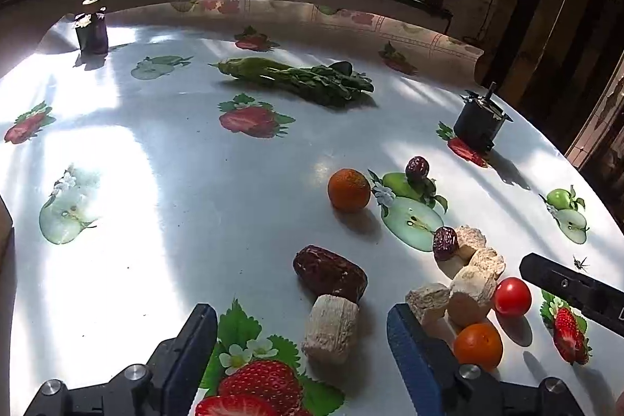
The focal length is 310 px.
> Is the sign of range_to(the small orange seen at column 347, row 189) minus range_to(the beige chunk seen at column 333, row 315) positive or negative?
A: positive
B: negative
A
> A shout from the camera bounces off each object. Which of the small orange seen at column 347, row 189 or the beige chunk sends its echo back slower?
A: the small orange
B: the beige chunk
A
